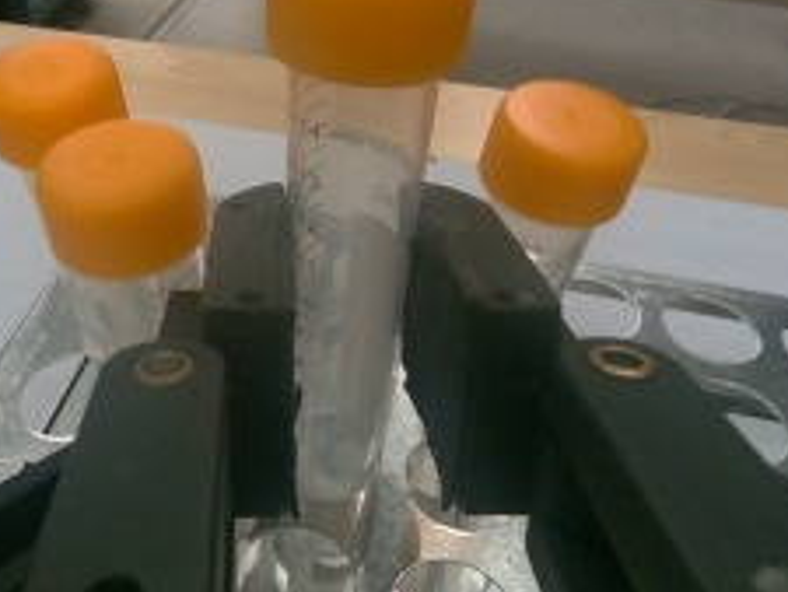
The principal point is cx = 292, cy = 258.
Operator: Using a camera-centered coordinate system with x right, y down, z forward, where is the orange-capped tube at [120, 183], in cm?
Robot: (-2.1, -0.9, 9.2)
